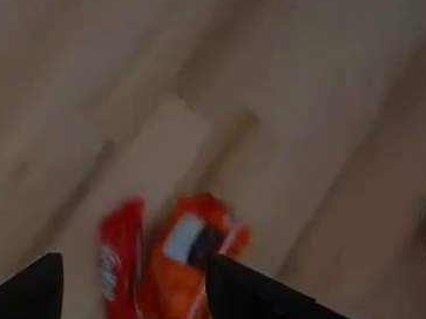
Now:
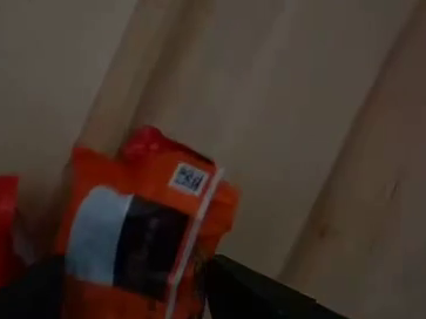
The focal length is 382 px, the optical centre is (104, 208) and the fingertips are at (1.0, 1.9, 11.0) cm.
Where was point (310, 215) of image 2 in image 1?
[285, 259]
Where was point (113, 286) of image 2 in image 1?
[184, 260]
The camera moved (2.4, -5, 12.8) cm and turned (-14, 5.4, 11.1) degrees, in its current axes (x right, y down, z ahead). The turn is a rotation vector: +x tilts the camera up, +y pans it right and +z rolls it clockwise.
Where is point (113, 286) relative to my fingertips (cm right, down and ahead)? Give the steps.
In image 1: (184, 260)
Lens distortion: small
Without the rotation = (184, 260) rotated by (14, -5.4, -11.1) degrees = (147, 154)
Parallax in y = 154 - 286 = -132 px
Pixels from centre = 154 - 208 = -54 px
Depth = (focal length * move down - pixels from centre * move ahead) / parallax = (382 * (-5) - (-54) * 12.8) / (-132) = (-1910 - (-691.2)) / (-132) = -1218.8 / (-132) = 9.2 cm
Right of the camera = (x - centre x) * depth / focal length = (113 - 104) * 9.2 / 382 = 0.2 cm
Down from the camera = (y - centre y) * depth / focal length = (286 - 208) * 9.2 / 382 = 1.9 cm
Offset = (right, down, depth) - fingertips = (0.2, 1.9, 9.2) - (1.0, 1.9, 11.0) = (-0.8, 0.0, -1.8) cm
Is that point where the fingertips would close? yes
